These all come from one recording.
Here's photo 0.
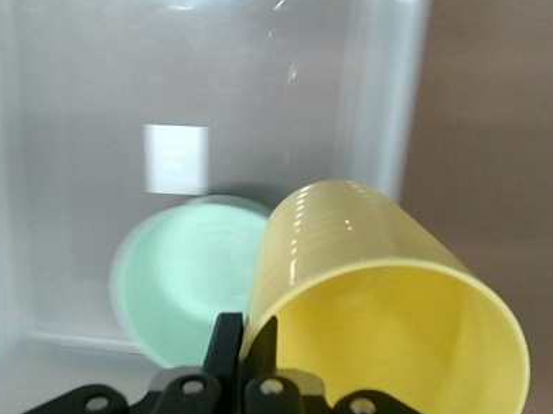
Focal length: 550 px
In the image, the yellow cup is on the right.
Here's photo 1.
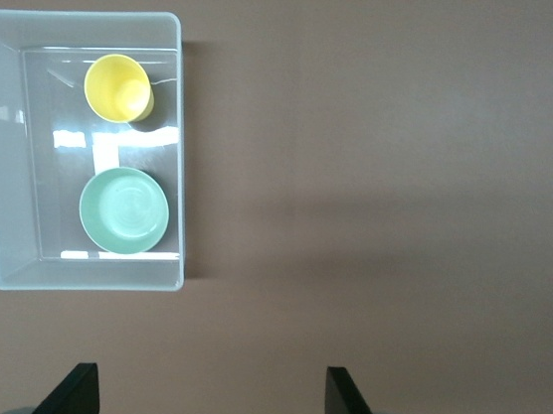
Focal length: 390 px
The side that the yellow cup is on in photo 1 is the left.
